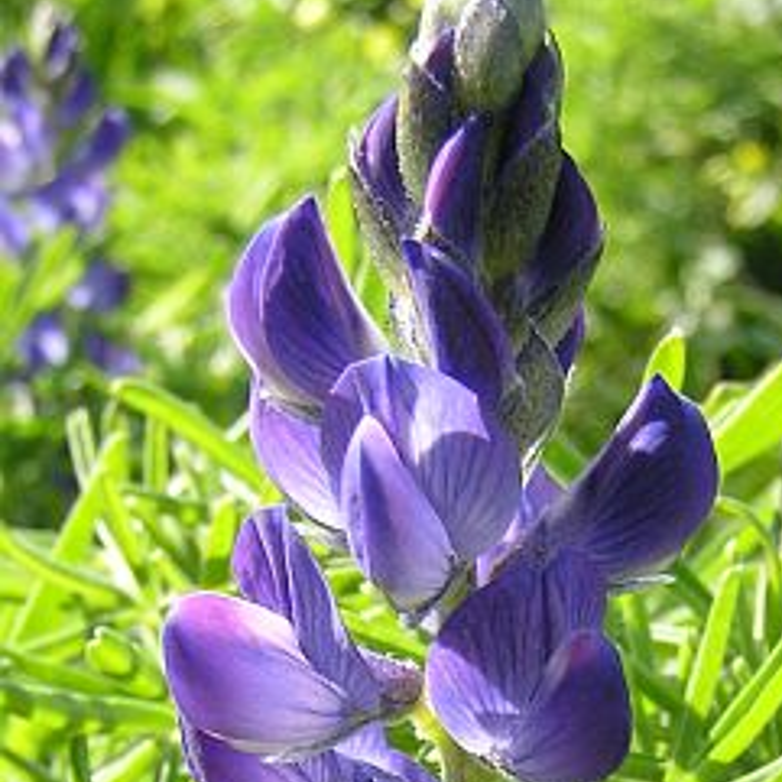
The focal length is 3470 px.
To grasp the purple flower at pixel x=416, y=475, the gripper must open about 1.0 cm.
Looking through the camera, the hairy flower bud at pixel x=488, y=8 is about 19.5 cm away.
